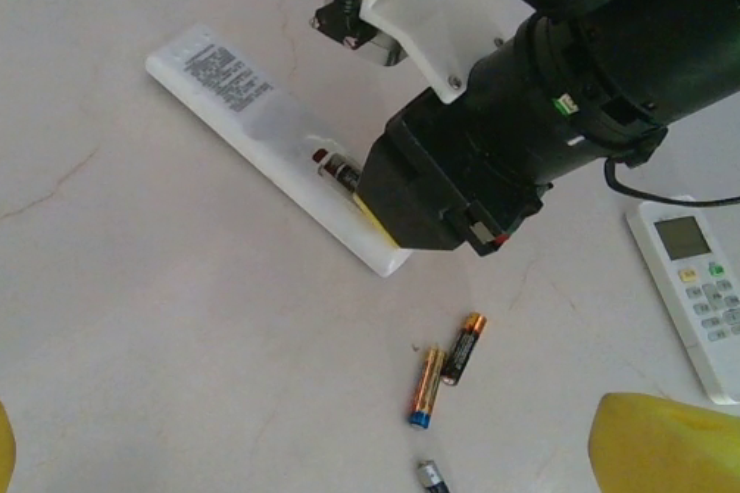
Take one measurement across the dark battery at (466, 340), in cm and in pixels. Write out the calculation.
Actual span ~ 4.3 cm
Edges: (446, 383), (479, 314)
Apparent span = sqrt((479 - 446)**2 + (383 - 314)**2) = 76 px
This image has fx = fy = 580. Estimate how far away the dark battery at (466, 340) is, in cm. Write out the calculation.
Distance from the camera = focal length * actual span / apparent span = 580 * 4.3 / 76 = 32.8 cm
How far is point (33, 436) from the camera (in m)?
0.252
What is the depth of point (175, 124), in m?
0.331
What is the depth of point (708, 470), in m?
0.069
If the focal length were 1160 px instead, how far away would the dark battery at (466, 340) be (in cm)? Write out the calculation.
Distance from the camera = focal length * actual span / apparent span = 1160 * 4.3 / 76 = 65.6 cm
